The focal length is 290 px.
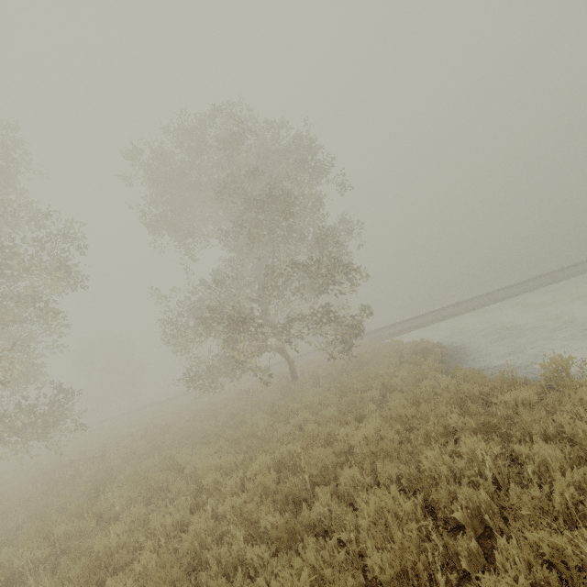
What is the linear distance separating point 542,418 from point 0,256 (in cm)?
1624

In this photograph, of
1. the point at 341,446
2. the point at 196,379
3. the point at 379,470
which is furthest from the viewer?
the point at 196,379

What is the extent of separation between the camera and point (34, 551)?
217 inches

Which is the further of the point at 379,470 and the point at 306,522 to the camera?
the point at 379,470

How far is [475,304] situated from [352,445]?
27801mm

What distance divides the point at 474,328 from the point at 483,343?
5.84m

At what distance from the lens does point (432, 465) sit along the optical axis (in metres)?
4.05

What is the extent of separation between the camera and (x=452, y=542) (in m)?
3.21

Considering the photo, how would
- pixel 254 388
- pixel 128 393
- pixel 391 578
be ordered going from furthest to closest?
pixel 128 393, pixel 254 388, pixel 391 578

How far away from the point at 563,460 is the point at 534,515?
1.05m

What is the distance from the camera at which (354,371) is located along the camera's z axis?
14.0 m

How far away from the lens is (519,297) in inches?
1078

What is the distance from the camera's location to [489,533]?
337cm

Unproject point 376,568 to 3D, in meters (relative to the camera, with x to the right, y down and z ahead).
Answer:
(0.82, 2.71, 2.90)

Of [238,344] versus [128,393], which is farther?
[128,393]

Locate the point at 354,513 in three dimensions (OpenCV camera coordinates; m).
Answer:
(0.87, 3.14, 4.20)

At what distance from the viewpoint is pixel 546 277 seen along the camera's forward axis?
2923 cm

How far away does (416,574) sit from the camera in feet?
9.73

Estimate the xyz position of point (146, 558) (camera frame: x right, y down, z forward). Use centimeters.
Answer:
(-212, 381, 422)

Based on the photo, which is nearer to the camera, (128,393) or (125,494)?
(125,494)
